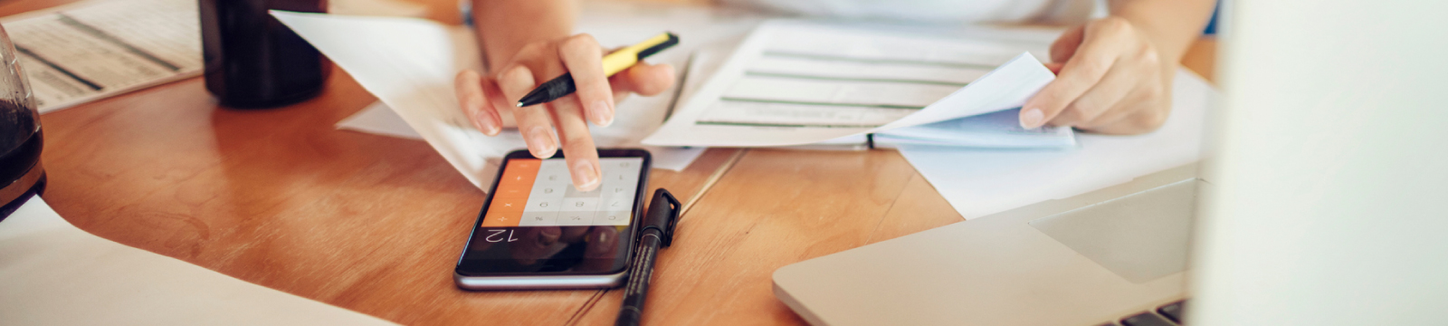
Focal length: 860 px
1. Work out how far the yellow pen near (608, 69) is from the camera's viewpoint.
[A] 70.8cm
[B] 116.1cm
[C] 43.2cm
C
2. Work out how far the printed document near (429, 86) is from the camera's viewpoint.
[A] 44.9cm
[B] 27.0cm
A
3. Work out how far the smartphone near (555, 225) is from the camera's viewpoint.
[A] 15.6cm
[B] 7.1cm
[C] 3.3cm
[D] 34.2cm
D
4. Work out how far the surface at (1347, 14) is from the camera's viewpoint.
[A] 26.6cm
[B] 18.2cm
B
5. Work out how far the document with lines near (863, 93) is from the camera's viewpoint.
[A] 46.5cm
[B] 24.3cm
A
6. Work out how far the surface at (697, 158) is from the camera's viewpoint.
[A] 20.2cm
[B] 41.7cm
B
